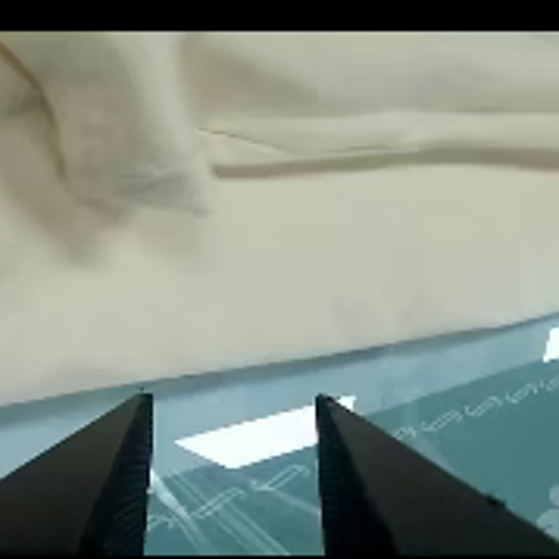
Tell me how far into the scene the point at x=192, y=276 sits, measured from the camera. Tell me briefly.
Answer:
Seen from the camera, the point at x=192, y=276 lies at a depth of 9.7 in.
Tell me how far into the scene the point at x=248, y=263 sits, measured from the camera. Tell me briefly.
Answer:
Seen from the camera, the point at x=248, y=263 lies at a depth of 10.2 in.
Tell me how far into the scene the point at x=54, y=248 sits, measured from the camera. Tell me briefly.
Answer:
Seen from the camera, the point at x=54, y=248 lies at a depth of 8.3 in.
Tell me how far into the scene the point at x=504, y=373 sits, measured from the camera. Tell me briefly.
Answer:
Seen from the camera, the point at x=504, y=373 lies at a depth of 15.5 in.
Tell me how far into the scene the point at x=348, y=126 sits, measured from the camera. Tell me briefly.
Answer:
Seen from the camera, the point at x=348, y=126 lies at a depth of 10.6 in.
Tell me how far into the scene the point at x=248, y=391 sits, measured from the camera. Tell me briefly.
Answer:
Seen from the camera, the point at x=248, y=391 lies at a depth of 11.0 in.
